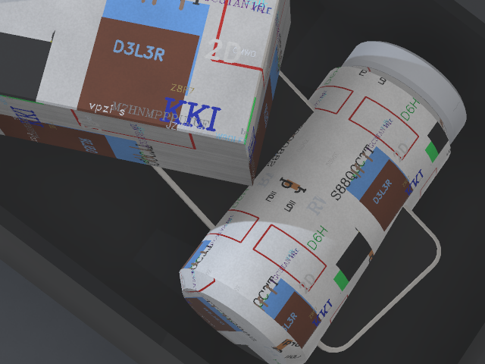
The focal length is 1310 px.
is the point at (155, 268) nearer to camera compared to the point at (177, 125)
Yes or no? No.
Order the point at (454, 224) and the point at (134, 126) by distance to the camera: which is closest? The point at (134, 126).
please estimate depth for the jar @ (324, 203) 549 mm.
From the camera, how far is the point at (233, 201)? 568 mm.
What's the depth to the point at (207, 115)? 502 mm.
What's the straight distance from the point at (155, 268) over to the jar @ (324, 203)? 93 mm.
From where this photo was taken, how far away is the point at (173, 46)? 510 mm.
